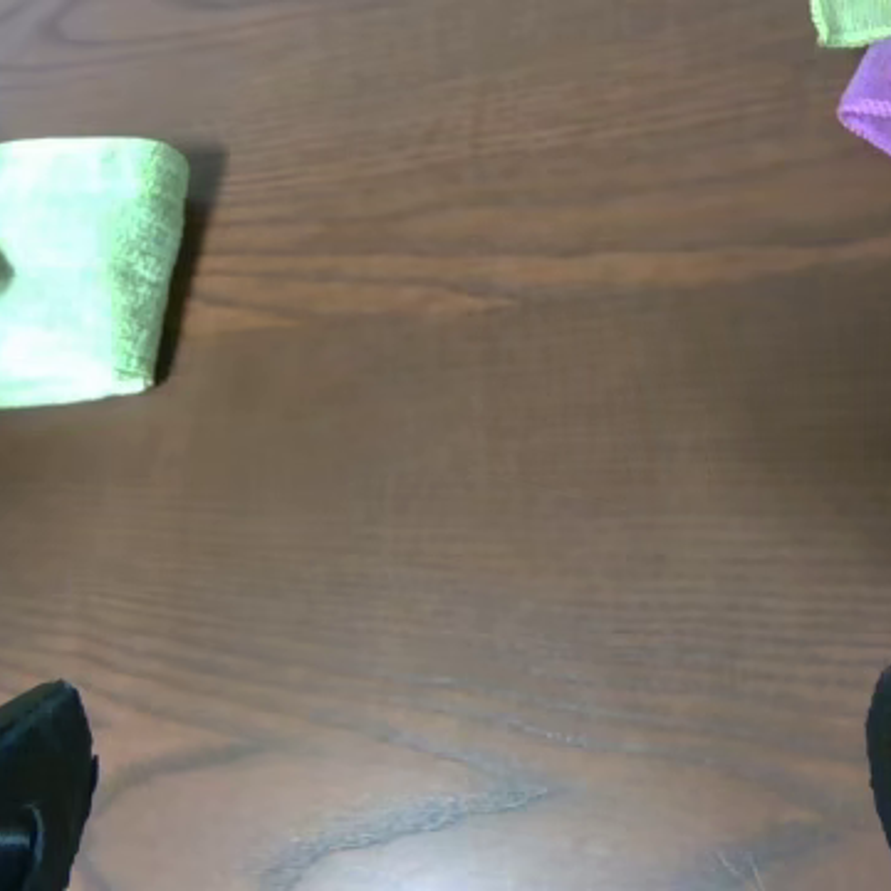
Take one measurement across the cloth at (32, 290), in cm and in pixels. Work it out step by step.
Actual span ≈ 13.1 cm
Opposite edges: (32, 142), (32, 404)
Span in the image = 404 - 142 = 262 px
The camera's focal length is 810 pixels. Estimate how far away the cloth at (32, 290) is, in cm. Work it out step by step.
Depth = focal length * actual span / span in the image = 810 * 13.1 / 262 = 40.5 cm
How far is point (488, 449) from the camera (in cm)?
31.1
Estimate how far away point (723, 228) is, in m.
0.306
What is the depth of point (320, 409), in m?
0.346
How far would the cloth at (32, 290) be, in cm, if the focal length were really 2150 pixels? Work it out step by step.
Depth = focal length * actual span / span in the image = 2150 * 13.1 / 262 = 107.5 cm
